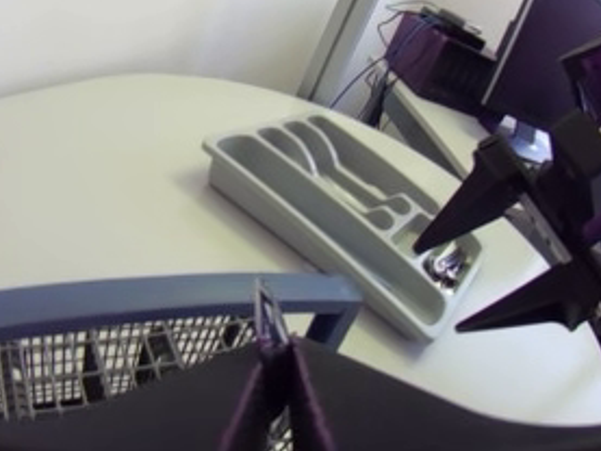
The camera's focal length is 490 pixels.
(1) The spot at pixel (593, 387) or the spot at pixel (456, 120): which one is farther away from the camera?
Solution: The spot at pixel (456, 120).
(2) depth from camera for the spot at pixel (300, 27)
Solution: 49.7 inches.
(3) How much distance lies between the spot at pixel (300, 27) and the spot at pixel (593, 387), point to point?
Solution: 43.5 inches.
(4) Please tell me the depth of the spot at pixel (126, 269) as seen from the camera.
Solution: 18.1 inches.
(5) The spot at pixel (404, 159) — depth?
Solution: 36.9 inches.
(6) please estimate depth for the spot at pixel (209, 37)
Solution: 38.3 inches.
